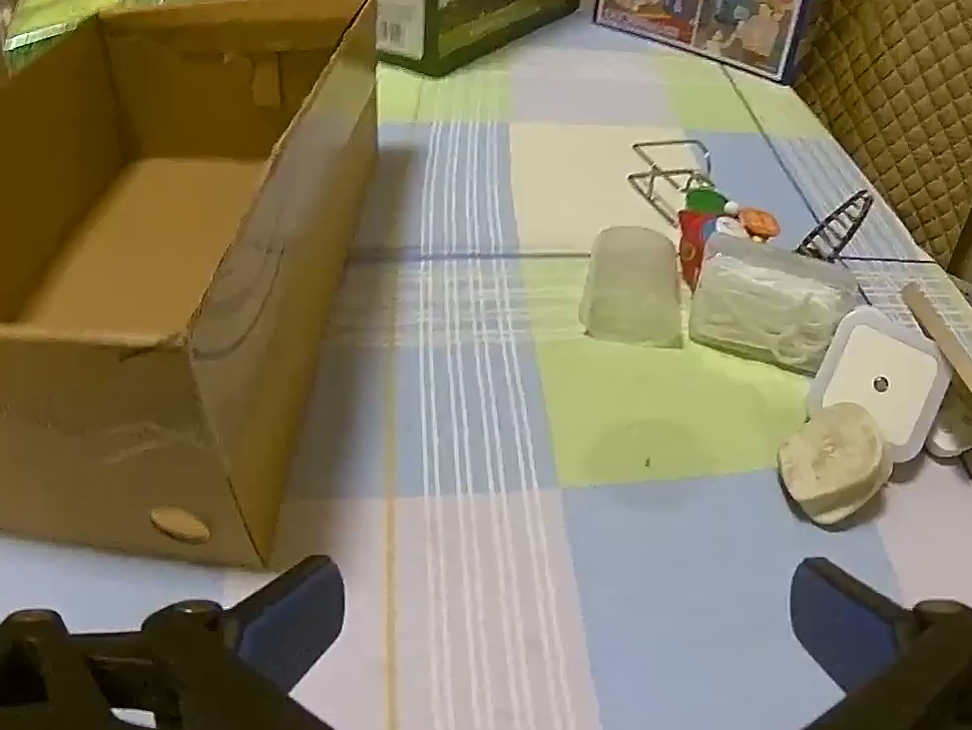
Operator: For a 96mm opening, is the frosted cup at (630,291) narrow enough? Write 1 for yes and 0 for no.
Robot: 1
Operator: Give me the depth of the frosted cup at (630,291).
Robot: 42.1cm
